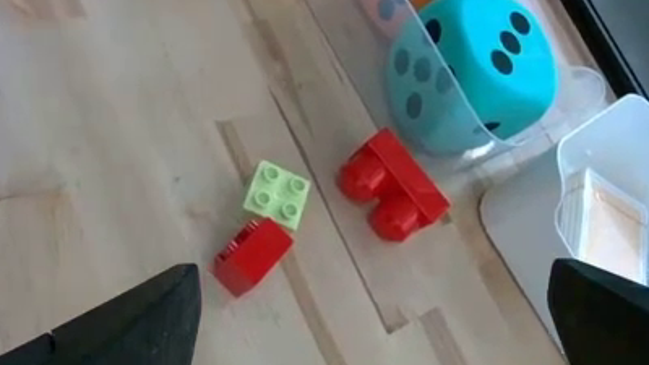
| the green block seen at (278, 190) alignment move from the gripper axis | left: 0.04 m and down: 0.04 m |
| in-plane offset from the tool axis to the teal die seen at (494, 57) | right: 0.08 m and up: 0.03 m |
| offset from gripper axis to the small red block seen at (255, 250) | left: 0.05 m and down: 0.06 m |
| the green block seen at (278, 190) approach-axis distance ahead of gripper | 0.18 m |
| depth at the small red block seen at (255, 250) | 0.26 m |
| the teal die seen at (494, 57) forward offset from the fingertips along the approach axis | 0.23 m |
